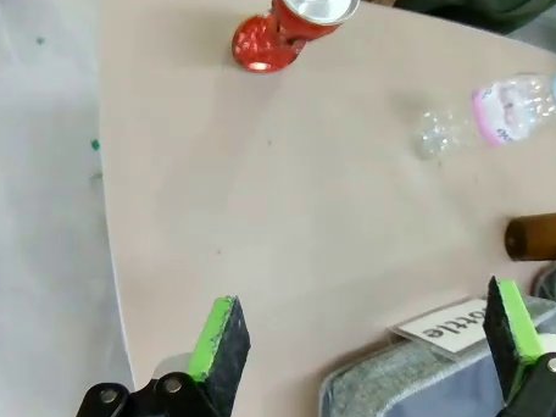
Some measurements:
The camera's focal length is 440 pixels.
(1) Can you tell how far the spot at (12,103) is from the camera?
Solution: I'd say 37.7 in.
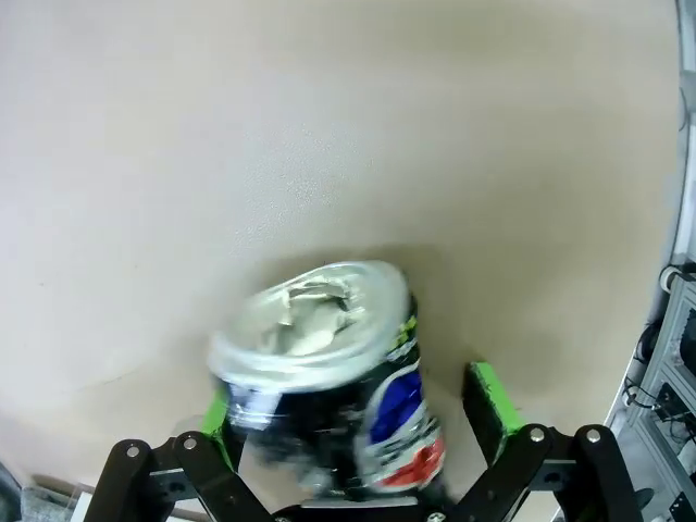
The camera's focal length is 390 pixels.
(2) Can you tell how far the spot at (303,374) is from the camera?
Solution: I'd say 4.1 in.
